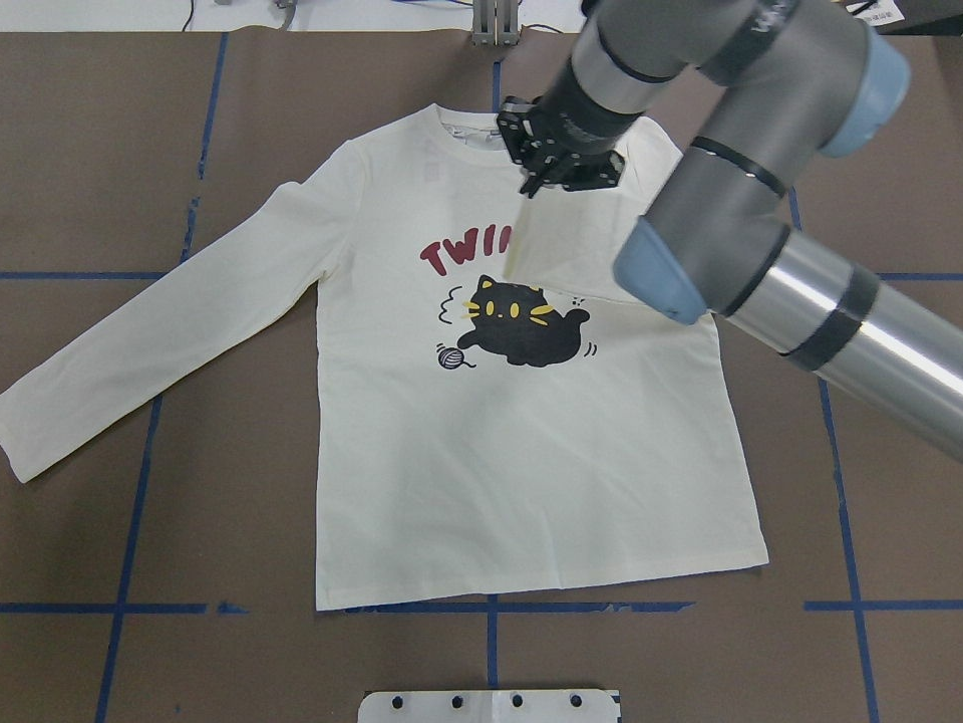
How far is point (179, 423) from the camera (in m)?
0.826
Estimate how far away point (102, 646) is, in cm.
73.9
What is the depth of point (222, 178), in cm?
94.3
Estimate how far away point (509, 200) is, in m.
0.937
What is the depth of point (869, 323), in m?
0.461
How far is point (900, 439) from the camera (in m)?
0.826
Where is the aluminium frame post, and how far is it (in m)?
(494, 22), 0.991 m
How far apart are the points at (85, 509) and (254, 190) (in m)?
0.444
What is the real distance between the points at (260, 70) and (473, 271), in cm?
44.5
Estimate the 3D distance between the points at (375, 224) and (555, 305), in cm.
26.0
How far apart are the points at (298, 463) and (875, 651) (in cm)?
66.7
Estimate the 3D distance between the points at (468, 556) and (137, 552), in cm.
36.6
